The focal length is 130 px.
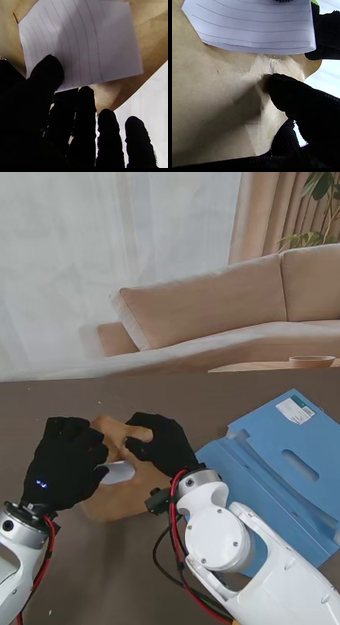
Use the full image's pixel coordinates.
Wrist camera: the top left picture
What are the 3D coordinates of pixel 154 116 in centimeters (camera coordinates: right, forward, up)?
(25.5, 45.7, -11.6)

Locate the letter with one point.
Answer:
[80,44]

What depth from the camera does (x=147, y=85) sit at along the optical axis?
45.3cm

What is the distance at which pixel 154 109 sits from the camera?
45.5 cm

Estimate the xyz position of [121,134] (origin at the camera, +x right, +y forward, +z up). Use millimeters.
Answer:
(165, 554, -221)

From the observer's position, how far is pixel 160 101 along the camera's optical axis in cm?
43.6

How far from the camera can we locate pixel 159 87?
431 millimetres

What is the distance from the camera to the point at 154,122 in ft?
1.519

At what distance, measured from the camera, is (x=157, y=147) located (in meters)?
0.475

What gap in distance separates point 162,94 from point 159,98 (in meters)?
0.015

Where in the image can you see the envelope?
(159,42)

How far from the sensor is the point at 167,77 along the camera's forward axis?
0.412 m

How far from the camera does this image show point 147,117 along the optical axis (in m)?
0.472
